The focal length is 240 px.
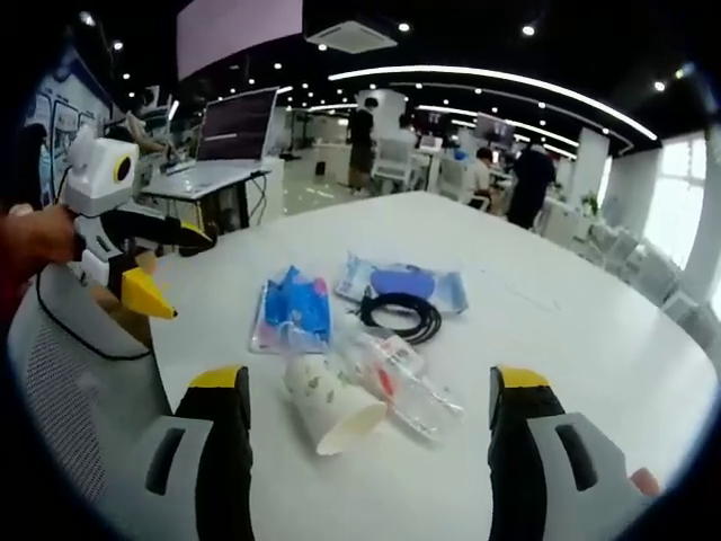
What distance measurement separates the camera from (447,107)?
4.59 m

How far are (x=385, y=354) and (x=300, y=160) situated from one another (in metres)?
5.66

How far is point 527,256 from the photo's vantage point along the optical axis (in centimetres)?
60.6

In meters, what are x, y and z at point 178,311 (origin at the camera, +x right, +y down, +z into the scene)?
(-0.294, 0.072, 0.284)

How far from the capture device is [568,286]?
1.558 feet

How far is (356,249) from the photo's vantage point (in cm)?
51.7

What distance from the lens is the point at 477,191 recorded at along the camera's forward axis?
89.69 inches

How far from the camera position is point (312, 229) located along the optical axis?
0.59 m

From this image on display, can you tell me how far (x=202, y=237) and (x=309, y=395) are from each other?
20.9 cm

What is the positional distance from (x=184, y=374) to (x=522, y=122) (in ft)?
21.99

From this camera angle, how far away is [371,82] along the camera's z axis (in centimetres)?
448.3

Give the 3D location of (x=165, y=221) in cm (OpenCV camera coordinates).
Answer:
(-22.4, -4.9, 19.2)

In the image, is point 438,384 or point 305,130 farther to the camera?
point 305,130

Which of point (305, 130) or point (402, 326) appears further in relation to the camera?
point (305, 130)

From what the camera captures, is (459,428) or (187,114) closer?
(459,428)

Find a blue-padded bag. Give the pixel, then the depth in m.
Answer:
(400, 282), 0.401 m

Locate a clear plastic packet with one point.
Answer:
(400, 383)

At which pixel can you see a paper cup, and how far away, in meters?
[329,411], 0.153 meters

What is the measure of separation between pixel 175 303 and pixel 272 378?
227 mm

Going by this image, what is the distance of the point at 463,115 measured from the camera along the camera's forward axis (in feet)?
14.97
